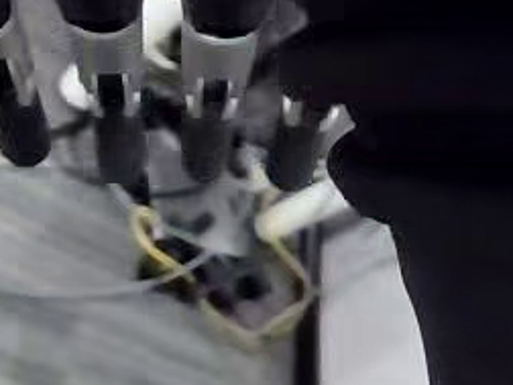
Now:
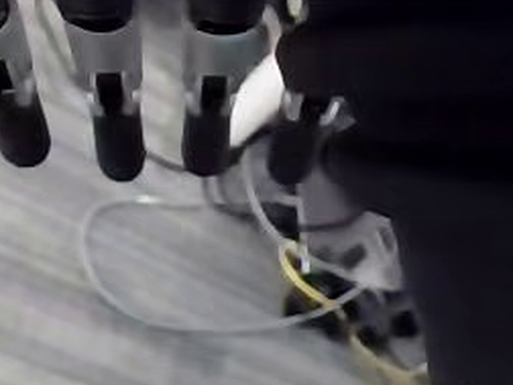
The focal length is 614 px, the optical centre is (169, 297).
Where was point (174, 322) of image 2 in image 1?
[23, 287]
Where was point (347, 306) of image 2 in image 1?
[196, 271]
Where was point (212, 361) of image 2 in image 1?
[64, 326]
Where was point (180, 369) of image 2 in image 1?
[30, 335]
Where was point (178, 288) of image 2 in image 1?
[27, 252]
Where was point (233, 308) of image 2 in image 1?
[84, 272]
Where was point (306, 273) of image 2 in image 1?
[157, 239]
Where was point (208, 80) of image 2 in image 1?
on the gripper
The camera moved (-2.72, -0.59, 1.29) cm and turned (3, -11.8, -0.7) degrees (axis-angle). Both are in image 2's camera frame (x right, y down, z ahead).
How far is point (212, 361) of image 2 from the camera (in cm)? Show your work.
In image 1: (64, 326)
Lens distortion: small
With the camera's turn undone = (64, 326) rotated by (-3, 11.8, 0.7) degrees = (191, 357)
Parallax in x = 191 - 212 = -21 px
Pixels from centre = 191 - 169 = 22 px
Depth = (focal length * move right - pixels from centre * move ahead) / parallax = (614 * (-2.72) - 22 * 1.29) / (-21) = (-1670.08 - 28.38) / (-21) = -1698.46 / (-21) = 80.9 cm
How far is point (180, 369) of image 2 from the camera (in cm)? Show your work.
In image 1: (30, 335)
Lens distortion: small
With the camera's turn undone = (30, 335) rotated by (-3, 11.8, 0.7) degrees = (158, 365)
Parallax in x = 158 - 180 = -22 px
Pixels from centre = 158 - 169 = -11 px
Depth = (focal length * move right - pixels from centre * move ahead) / parallax = (614 * (-2.72) - (-11) * 1.29) / (-22) = (-1670.08 - (-14.19)) / (-22) = -1655.89 / (-22) = 75.3 cm
